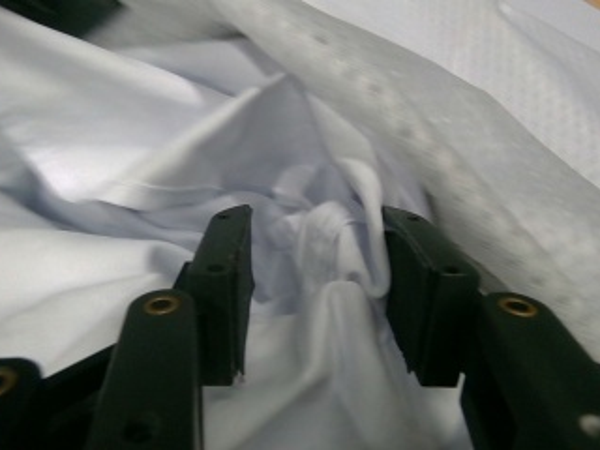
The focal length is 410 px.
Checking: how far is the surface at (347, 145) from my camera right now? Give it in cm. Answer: 12 centimetres
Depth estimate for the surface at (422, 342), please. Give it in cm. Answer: 8 centimetres
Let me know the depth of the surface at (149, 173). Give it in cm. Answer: 14 centimetres
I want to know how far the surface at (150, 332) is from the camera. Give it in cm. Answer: 6 centimetres
